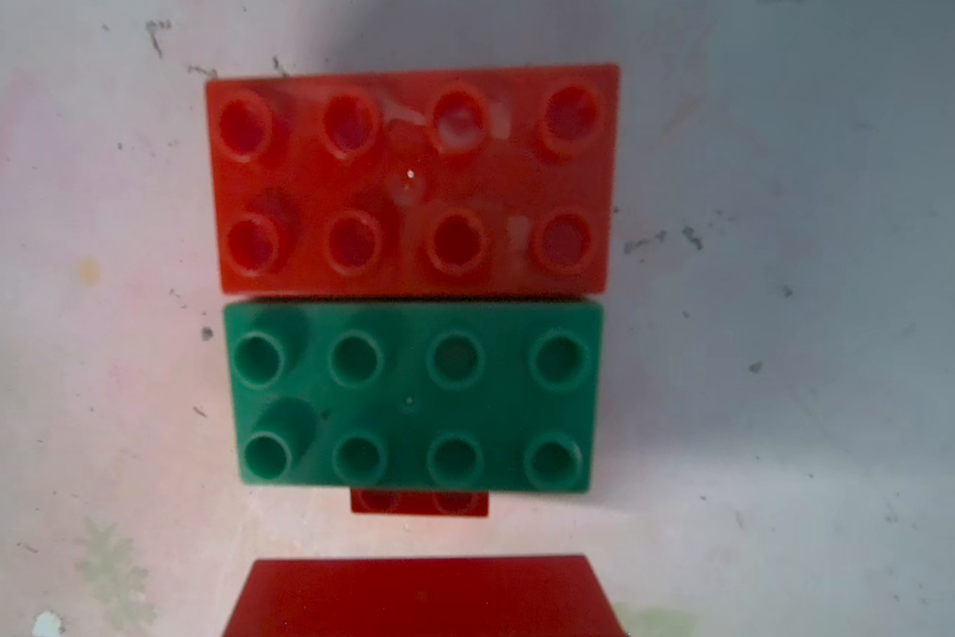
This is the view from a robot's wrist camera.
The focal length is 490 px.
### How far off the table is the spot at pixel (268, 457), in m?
0.042 m

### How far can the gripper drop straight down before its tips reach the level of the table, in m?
0.040 m

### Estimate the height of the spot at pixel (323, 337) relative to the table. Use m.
0.042 m

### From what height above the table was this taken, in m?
0.119 m

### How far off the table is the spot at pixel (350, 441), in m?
0.043 m

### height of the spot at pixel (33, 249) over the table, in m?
0.000 m

